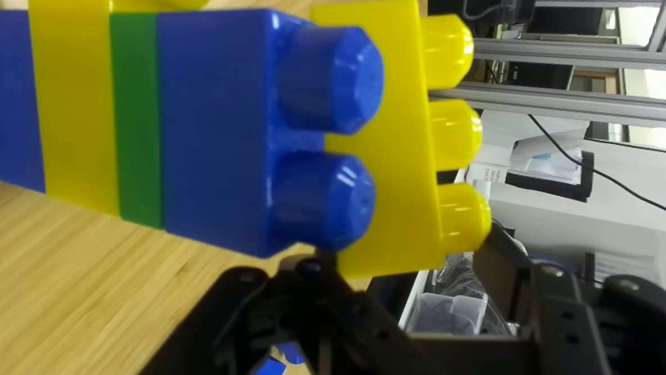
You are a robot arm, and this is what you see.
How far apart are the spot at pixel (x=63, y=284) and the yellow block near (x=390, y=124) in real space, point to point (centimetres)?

18.6

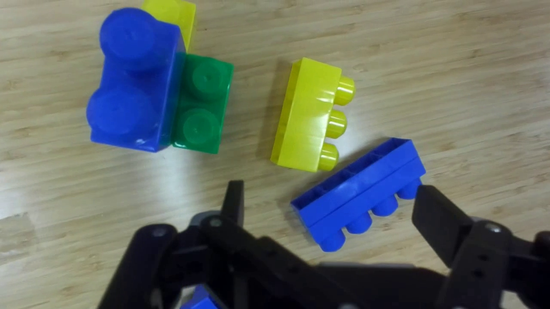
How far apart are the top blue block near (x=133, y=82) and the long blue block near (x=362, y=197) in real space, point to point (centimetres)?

20.8

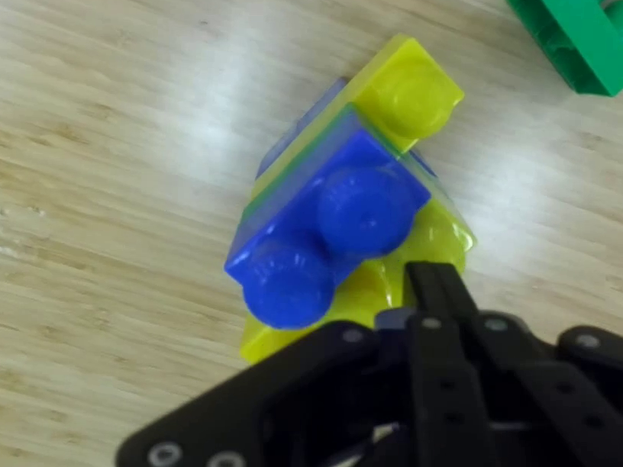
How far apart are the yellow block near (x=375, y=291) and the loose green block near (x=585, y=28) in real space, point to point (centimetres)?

15.2

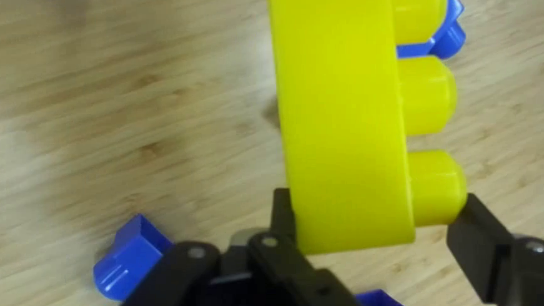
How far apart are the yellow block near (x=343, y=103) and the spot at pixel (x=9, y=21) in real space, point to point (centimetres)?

17.8

